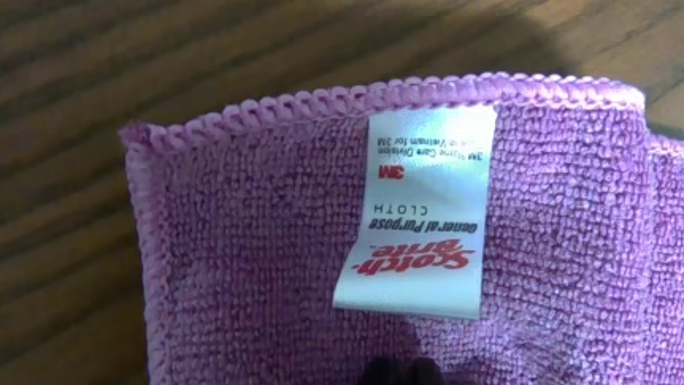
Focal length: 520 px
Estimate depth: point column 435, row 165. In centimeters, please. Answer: ~9.0 cm
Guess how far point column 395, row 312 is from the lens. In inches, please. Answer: ~3.6 in
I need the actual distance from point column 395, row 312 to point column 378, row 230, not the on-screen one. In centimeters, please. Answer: ~1.5 cm
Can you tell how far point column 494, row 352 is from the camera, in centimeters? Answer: ~9.5 cm
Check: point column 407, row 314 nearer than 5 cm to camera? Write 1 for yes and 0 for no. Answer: 0
